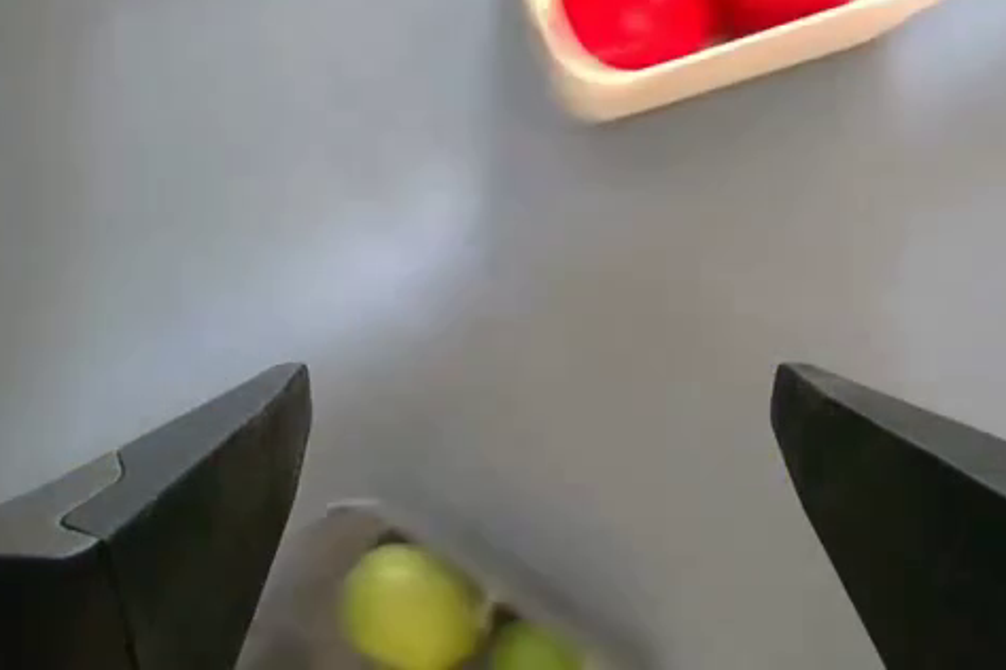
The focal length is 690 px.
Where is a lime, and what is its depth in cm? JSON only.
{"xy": [408, 598], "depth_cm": 27.8}
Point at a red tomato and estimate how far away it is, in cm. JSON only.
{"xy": [635, 5], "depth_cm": 27.8}
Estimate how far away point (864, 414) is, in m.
0.085
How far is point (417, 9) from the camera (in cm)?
34.7
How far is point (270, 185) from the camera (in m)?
0.340
